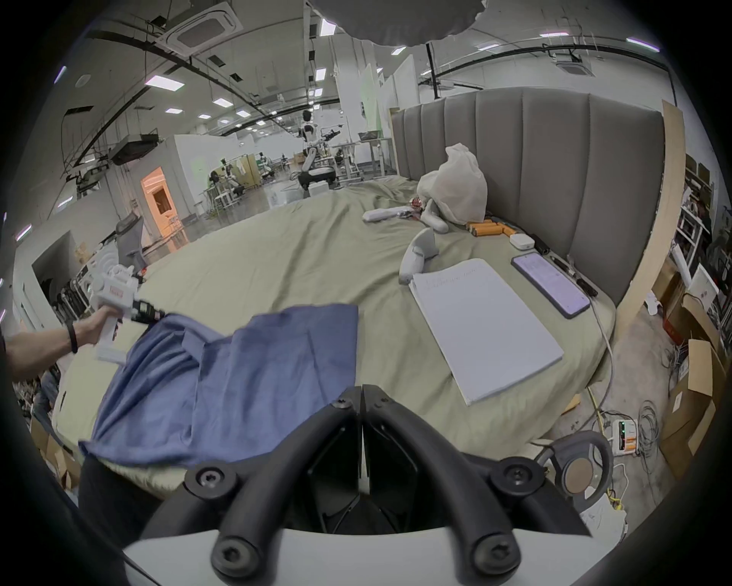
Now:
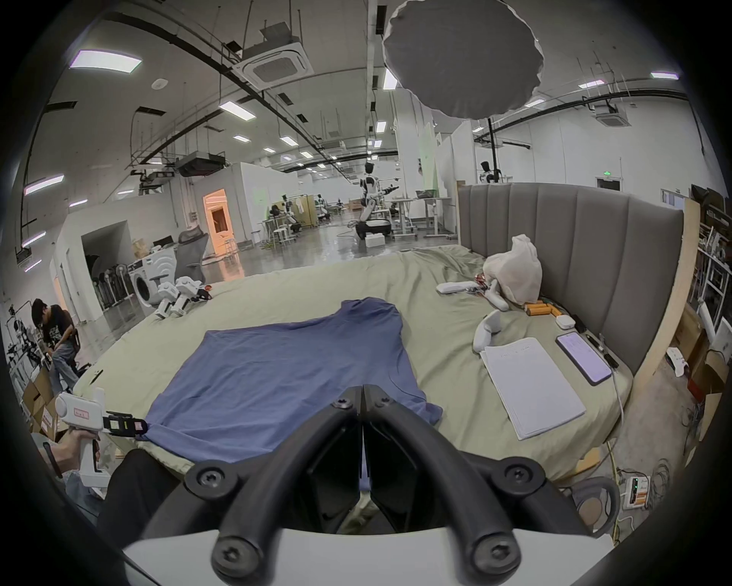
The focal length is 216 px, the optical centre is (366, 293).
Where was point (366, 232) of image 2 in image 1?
[309, 182]
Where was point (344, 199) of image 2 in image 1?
[289, 154]
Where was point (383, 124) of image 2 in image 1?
[323, 71]
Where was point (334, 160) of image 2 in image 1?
[274, 115]
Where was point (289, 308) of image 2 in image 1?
[207, 269]
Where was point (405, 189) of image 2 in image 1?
[349, 134]
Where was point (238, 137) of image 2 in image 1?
[170, 110]
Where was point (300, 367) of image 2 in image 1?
[204, 331]
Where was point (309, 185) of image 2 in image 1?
[251, 145]
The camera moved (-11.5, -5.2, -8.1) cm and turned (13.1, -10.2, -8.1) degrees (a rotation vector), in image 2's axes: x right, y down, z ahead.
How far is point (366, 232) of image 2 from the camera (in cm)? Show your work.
Match in image 1: (309, 182)
Lens distortion: too large to triangulate
Estimated depth ≈ 408.2 cm
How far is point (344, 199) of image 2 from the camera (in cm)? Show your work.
Match in image 1: (289, 154)
Lens distortion: too large to triangulate
Estimated depth ≈ 682.3 cm
